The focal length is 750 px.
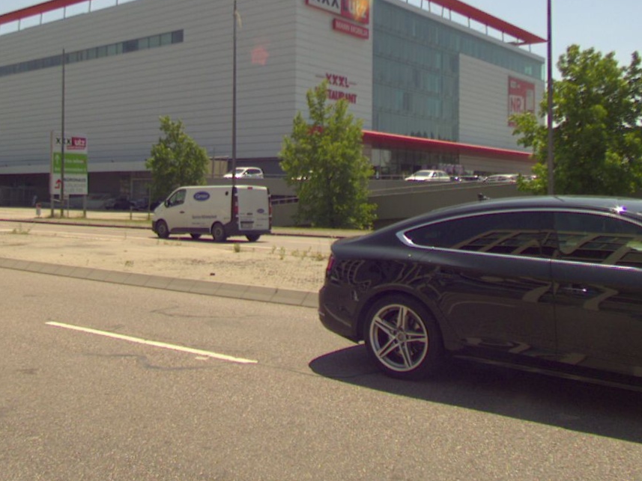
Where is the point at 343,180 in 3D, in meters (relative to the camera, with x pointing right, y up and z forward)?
(1.09, 3.14, 40.49)

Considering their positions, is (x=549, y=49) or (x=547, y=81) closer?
(x=549, y=49)

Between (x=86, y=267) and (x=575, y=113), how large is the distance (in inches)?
925

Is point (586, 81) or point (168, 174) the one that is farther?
point (168, 174)

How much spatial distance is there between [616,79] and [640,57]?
116 cm

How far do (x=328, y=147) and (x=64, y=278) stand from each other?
2651 centimetres

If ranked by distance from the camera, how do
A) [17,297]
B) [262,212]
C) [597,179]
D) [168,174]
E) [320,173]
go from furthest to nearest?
1. [168,174]
2. [320,173]
3. [597,179]
4. [262,212]
5. [17,297]

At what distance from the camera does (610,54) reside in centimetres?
3155

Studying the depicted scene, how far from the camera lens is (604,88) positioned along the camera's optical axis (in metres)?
32.0

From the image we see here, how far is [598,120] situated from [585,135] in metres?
1.05

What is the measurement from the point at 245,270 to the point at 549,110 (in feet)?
60.5

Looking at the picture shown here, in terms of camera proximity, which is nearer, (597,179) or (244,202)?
(244,202)

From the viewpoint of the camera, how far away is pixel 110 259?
14.5 meters

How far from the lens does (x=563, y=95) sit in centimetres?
3136

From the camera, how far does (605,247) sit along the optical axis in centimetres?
600

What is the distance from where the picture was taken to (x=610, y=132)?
3074cm

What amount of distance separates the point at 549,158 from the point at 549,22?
4773 mm

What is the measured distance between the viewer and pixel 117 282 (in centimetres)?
1174

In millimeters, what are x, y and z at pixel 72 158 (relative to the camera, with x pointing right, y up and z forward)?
(-17341, 5460, 50084)

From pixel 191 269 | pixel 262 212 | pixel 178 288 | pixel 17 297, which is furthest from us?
pixel 262 212

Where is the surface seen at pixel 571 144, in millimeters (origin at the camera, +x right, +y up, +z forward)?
(10162, 3920, 32150)

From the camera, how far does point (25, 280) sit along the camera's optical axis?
12.0m

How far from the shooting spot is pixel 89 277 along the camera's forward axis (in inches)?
479
